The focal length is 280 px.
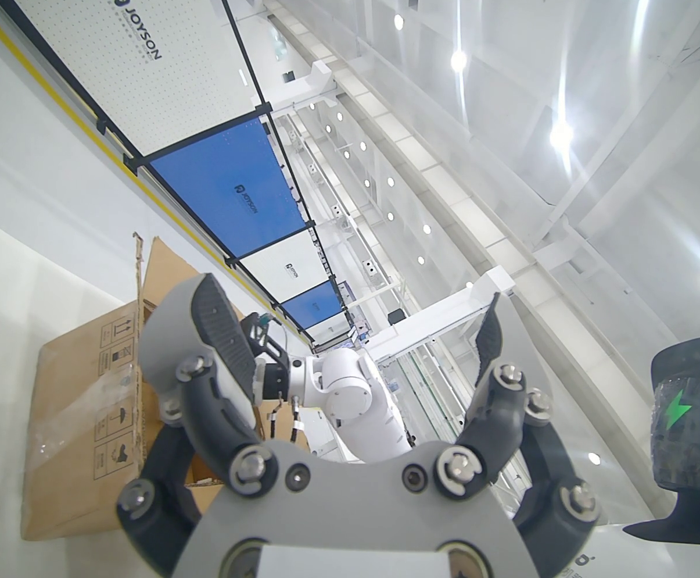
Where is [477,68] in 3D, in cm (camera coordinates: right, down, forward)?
(275.0, -477.9, 559.3)

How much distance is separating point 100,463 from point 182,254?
8.056 feet

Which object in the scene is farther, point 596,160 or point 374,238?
point 374,238

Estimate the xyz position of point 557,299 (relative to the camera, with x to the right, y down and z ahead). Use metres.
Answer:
(5.352, 0.285, 6.892)

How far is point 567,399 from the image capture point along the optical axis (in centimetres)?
738.4

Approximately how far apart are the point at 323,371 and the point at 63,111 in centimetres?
232.8

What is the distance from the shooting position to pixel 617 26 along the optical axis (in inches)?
120.26

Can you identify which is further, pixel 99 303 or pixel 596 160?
pixel 596 160

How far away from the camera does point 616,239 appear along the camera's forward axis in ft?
16.769

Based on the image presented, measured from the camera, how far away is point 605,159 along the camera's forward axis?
436.0 centimetres

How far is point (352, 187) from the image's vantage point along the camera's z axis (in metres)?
10.806

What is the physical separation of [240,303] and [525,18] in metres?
6.429

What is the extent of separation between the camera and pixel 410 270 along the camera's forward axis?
10329 mm

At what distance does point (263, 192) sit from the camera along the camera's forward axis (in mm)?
2843

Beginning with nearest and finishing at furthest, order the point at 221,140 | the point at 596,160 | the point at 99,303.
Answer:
the point at 99,303
the point at 221,140
the point at 596,160

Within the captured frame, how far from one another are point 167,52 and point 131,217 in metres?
1.092

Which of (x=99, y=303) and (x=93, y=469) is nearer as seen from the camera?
(x=93, y=469)

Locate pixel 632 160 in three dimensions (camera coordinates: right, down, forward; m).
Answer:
(4.612, -2.097, 4.009)

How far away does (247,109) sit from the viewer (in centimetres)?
213.3

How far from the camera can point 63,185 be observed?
1345 millimetres

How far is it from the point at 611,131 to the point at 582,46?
4.548 feet

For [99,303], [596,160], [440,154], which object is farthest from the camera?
[440,154]

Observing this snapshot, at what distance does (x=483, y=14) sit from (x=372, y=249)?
6870 millimetres
